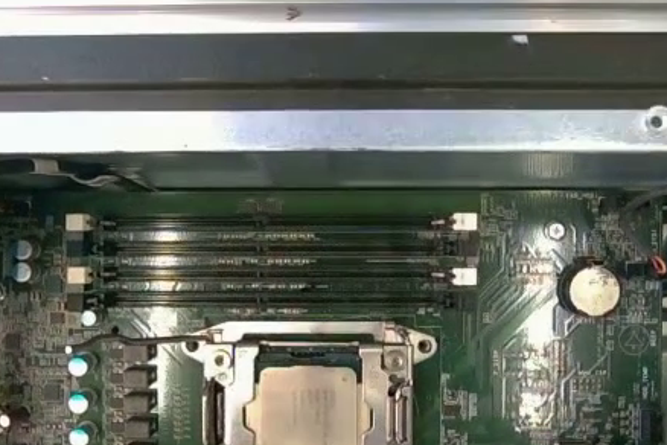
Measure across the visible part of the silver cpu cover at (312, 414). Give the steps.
Physical span ≈ 8.3 cm
Opposite edges: (203, 414), (411, 414)
Apparent span = 411 - 203 = 208 px
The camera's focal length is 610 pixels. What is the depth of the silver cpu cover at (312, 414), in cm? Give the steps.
Distance from the camera = focal length * physical span / apparent span = 610 * 8.3 / 208 = 24.3 cm
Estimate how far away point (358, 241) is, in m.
0.24
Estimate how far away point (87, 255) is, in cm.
23.3
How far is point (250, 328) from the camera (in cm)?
24.4
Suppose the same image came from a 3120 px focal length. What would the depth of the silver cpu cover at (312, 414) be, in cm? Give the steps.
Distance from the camera = focal length * physical span / apparent span = 3120 * 8.3 / 208 = 124.5 cm
